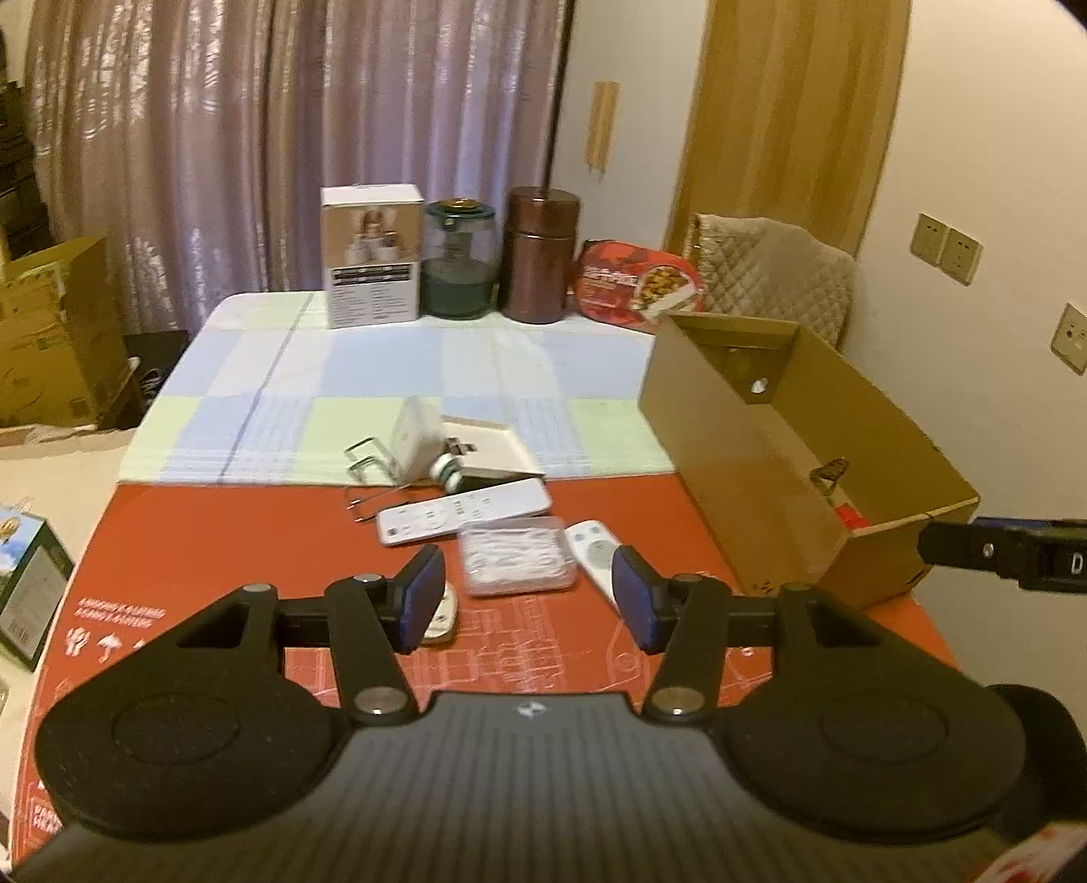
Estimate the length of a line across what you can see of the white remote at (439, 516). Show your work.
Actual span ≈ 14.9 cm
Edges: (377, 530), (547, 492)
Apparent span = sqrt((547 - 377)^2 + (530 - 492)^2) = 174 px
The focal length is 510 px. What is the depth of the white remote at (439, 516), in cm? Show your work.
Depth = focal length * actual span / apparent span = 510 * 14.9 / 174 = 43.7 cm
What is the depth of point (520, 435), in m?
0.536
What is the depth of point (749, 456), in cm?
38.6
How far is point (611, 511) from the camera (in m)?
0.465
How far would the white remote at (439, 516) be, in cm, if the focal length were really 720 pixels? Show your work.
Depth = focal length * actual span / apparent span = 720 * 14.9 / 174 = 61.7 cm
